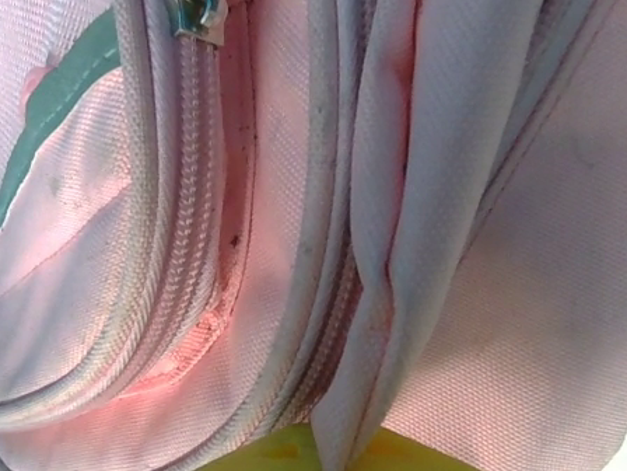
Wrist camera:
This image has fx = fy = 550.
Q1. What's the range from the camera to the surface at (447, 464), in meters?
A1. 0.073 m

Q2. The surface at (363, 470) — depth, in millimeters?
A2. 72 mm

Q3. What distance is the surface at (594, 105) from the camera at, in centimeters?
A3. 10.5 cm

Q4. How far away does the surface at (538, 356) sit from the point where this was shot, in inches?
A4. 4.3 in

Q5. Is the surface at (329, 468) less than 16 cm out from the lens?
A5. yes

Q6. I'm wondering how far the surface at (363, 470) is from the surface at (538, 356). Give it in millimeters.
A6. 54 mm

